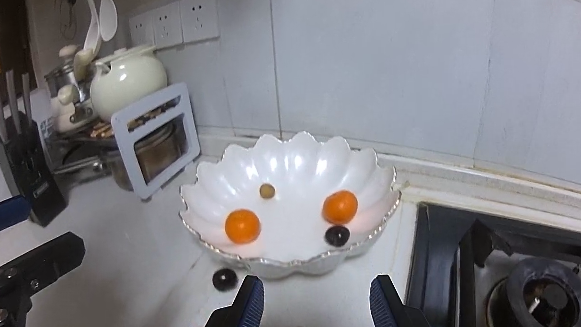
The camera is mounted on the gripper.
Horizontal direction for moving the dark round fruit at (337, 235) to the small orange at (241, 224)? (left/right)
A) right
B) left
B
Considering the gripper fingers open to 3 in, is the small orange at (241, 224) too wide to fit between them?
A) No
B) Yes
A
